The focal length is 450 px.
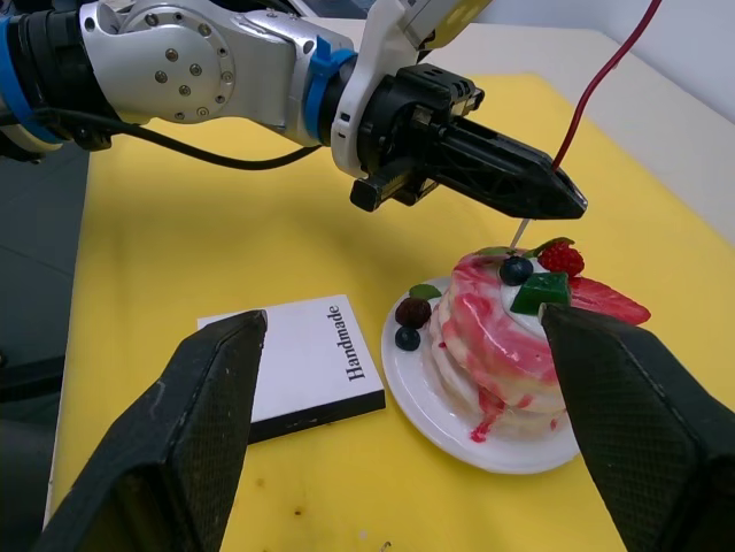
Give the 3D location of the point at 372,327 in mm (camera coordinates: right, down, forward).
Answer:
(2, 31, 268)

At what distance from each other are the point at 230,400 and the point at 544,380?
142 millimetres

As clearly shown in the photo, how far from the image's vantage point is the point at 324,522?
196 mm

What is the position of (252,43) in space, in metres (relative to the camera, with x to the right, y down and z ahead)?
(-0.058, -0.113, 0.217)

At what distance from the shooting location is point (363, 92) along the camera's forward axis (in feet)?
0.682

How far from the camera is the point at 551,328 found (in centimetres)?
10.0

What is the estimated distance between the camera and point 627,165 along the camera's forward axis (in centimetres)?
45.6

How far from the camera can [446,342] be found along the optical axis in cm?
21.1

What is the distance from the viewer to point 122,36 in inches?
8.09

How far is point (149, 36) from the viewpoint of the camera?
0.675 feet

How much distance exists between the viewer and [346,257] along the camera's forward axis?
0.301 meters

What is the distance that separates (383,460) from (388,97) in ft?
0.572

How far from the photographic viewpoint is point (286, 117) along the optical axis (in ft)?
0.798

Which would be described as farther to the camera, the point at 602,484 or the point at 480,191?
the point at 480,191

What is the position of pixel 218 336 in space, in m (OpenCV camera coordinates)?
(-0.027, 0.011, 0.081)

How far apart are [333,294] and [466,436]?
11.5 centimetres

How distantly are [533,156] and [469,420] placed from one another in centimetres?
12.7

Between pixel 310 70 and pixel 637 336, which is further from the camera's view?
pixel 310 70

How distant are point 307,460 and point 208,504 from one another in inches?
6.03

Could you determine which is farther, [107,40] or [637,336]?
[107,40]

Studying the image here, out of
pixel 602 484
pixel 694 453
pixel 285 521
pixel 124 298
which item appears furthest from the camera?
pixel 124 298

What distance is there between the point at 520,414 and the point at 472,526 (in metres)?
0.058

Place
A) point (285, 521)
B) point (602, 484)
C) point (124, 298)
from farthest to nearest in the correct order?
point (124, 298), point (285, 521), point (602, 484)
